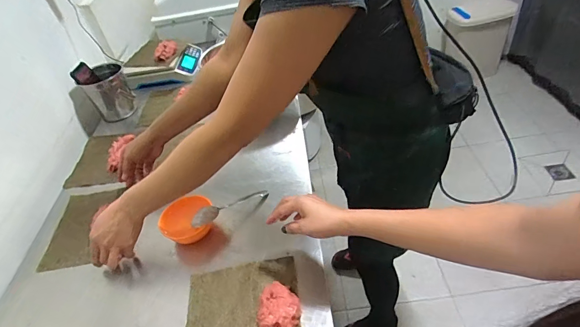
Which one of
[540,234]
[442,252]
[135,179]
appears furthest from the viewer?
[135,179]

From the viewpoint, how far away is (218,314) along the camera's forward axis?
586 mm

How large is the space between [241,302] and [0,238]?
0.634m

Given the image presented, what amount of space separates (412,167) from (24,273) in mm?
829

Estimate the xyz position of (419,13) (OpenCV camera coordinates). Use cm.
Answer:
(21.4, -24.8, 60.1)

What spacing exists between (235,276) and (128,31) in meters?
1.175

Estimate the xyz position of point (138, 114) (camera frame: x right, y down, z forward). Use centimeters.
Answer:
(-46.2, -14.9, 110.6)

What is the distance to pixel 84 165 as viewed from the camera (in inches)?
35.87

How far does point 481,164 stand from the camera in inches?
76.43

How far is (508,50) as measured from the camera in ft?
6.988

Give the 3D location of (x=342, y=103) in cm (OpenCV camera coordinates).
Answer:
(9.8, -11.3, 68.1)

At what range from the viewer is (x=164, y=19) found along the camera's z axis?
147.5 cm

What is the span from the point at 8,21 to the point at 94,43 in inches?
8.41

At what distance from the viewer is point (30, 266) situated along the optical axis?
28.89 inches

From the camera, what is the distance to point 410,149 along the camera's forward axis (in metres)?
0.746

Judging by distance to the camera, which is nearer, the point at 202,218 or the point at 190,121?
the point at 202,218

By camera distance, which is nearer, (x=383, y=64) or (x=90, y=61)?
(x=383, y=64)

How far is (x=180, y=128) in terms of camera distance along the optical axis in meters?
0.849

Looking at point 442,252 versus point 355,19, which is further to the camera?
point 355,19

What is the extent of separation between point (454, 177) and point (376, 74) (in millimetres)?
1568

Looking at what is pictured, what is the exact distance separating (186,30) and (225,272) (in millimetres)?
1187

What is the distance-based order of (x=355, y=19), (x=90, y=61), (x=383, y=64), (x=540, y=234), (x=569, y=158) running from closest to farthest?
(x=540, y=234), (x=355, y=19), (x=383, y=64), (x=90, y=61), (x=569, y=158)

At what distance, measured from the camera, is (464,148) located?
1.935 metres
